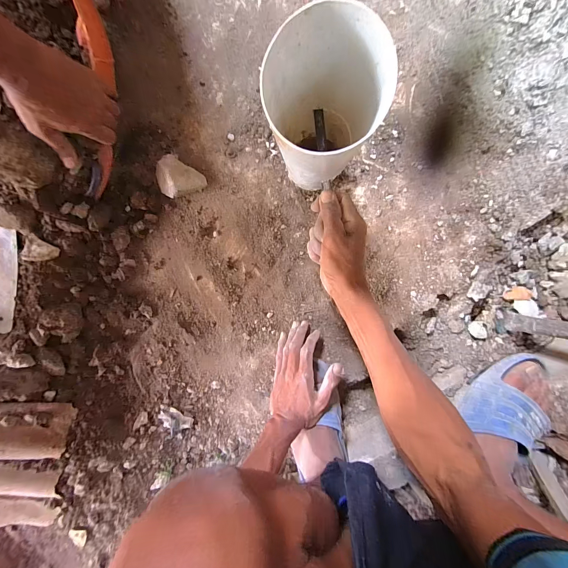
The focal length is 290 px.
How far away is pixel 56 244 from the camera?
50.2 cm

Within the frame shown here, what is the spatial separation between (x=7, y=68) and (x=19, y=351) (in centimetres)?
45.5

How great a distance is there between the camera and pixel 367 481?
0.330m

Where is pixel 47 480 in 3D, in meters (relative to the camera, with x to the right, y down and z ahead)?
(-0.461, 0.382, 0.562)

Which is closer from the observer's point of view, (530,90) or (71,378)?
(530,90)

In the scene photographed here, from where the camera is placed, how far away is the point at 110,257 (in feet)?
1.787

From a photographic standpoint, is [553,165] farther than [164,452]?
No

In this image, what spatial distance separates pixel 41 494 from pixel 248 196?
704mm

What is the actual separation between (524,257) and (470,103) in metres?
0.278

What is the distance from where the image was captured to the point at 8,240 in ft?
1.732

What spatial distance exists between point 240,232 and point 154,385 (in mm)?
361

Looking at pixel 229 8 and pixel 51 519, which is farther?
pixel 51 519

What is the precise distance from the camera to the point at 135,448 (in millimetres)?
569

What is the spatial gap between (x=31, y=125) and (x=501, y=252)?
2.334 ft

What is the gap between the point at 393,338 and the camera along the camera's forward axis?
35.2 cm

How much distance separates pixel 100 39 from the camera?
1.310 feet

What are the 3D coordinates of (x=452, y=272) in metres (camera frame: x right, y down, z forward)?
(0.288, -0.020, 0.495)

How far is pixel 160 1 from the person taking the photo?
48.9cm

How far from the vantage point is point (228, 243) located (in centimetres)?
53.9

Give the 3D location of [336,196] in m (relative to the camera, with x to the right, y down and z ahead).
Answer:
(0.067, -0.111, 0.369)

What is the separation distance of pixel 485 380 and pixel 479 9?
1.878 ft
